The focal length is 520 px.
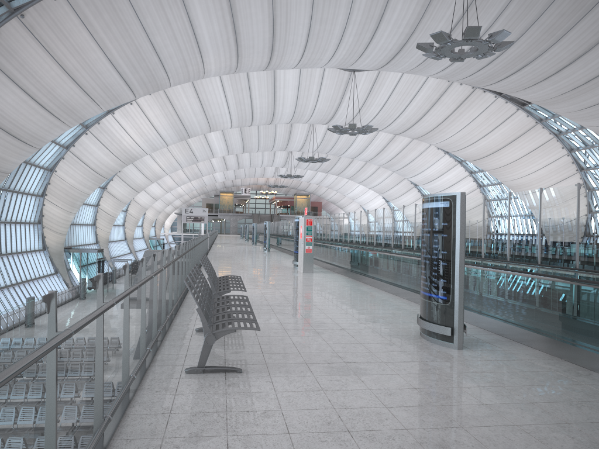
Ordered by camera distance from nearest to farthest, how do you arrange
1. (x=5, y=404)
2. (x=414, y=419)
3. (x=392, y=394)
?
(x=5, y=404) → (x=414, y=419) → (x=392, y=394)

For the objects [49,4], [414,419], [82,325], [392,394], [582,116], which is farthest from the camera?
[582,116]

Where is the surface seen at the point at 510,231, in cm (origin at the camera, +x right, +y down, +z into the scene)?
(402, 13, 985)

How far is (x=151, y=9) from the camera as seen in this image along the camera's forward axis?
23806mm

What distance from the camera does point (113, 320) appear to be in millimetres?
3930

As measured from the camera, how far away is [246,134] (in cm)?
6170

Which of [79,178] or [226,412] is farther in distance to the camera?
[79,178]

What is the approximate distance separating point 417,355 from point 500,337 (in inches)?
71.4

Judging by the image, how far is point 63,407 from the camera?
2697 mm

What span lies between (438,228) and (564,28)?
26441mm

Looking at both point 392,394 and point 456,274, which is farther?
point 456,274

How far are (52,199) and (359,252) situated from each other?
1414 inches

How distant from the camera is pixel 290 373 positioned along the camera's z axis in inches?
197

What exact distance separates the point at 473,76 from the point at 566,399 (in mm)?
32405

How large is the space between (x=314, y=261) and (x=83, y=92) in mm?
15418

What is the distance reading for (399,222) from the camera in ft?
52.7

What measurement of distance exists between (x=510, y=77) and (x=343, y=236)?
1744 centimetres

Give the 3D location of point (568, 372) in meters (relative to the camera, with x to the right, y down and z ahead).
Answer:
(2.72, 1.50, 5.25)

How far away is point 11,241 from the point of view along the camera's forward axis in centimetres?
3766

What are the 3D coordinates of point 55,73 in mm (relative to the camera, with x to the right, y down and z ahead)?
(-11644, -7227, 24792)

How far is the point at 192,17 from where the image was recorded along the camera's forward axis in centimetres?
2493

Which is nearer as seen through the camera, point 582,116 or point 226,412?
point 226,412

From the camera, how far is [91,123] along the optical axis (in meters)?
40.2
